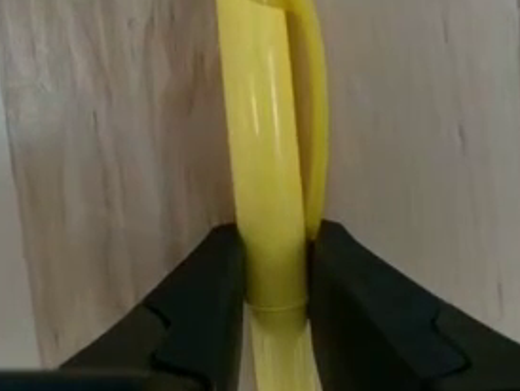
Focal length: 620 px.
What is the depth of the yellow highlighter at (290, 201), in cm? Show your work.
Real span ≈ 1.4 cm
Edge pixels: (235, 207), (324, 198)
Apparent span = √((324 − 235)² + (207 − 198)²) = 89 px
Distance from the camera = focal length × real span / apparent span = 620 × 1.4 / 89 = 9.8 cm
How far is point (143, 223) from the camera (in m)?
0.097
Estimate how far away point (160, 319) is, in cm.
7.1
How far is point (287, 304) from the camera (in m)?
0.097
